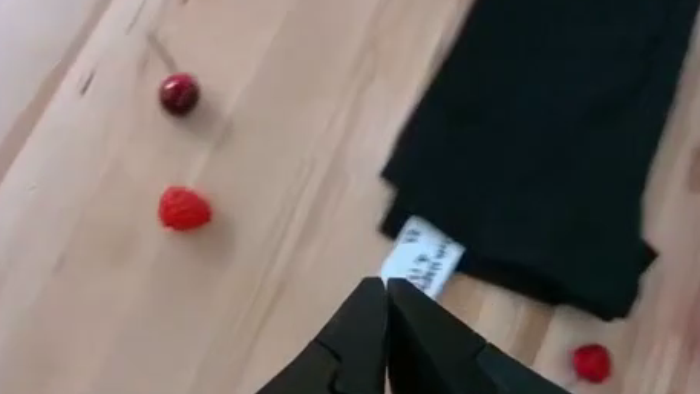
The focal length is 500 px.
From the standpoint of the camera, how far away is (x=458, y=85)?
0.993 ft

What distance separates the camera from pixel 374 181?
28.6cm

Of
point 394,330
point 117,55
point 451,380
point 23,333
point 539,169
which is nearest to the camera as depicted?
point 451,380

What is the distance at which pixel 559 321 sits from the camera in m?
0.292

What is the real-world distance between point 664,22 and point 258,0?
0.258 m

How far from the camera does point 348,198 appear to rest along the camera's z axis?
0.922 feet

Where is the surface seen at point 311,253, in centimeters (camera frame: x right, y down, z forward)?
(-2.1, 3.1, 27.2)

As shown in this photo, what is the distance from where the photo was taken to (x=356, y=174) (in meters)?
0.284

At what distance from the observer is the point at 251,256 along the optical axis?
26.6 centimetres

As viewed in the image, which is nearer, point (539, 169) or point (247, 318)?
point (247, 318)

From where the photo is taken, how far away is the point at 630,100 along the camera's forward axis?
313 mm

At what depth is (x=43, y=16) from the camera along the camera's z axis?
0.881 ft

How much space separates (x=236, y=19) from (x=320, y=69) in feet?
0.183

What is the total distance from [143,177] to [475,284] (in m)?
0.194

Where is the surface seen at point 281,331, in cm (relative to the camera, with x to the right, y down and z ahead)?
(-3.7, 7.2, 26.2)

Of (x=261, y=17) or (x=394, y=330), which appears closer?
(x=394, y=330)

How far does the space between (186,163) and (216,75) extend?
5.3 cm
